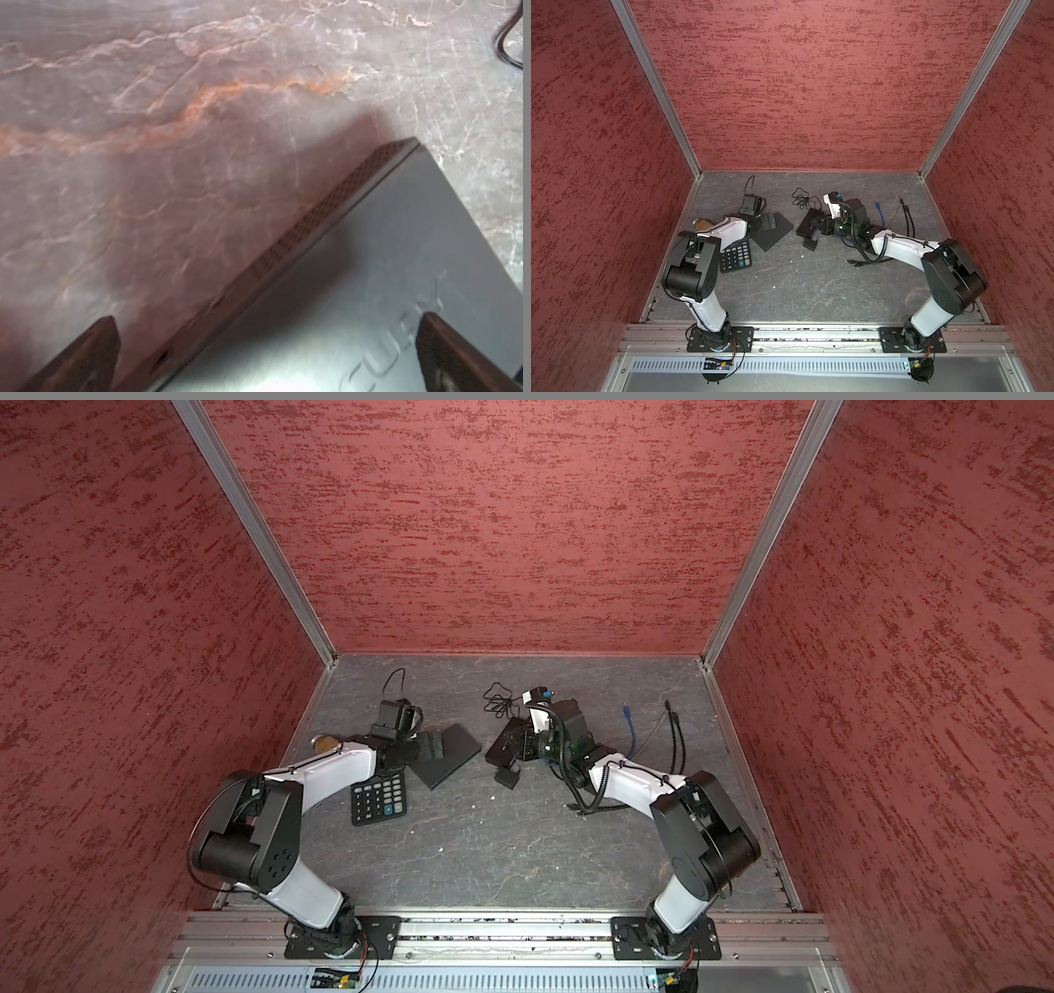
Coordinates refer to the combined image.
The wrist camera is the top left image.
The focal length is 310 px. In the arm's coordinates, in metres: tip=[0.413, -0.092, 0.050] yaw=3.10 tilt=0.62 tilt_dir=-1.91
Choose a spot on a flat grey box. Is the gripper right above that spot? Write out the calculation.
Flat grey box: at (376, 264)
Spot straight below the gripper: (255, 315)
Gap right in the image ~ 0.049 m
Gap up in the image ~ 0.015 m
Image right, in the arm's axes = (cos(yaw), sin(yaw)) = (cos(3.10), sin(3.10)) = (-0.999, 0.042)
Image up, in the arm's axes = (-sin(yaw), cos(yaw)) = (-0.042, -0.999)
Move = gap right * image right + gap up * image up = 0.049 * (-0.999, 0.042) + 0.015 * (-0.042, -0.999) = (-0.050, -0.013) m
New position = tip + move = (0.413, -0.092) + (-0.050, -0.013) = (0.363, -0.105) m
Distance to move = sqrt((-0.050)**2 + (-0.013)**2) = 0.052 m
Lined up (within 0.02 m)? 0.052 >= 0.02, so no
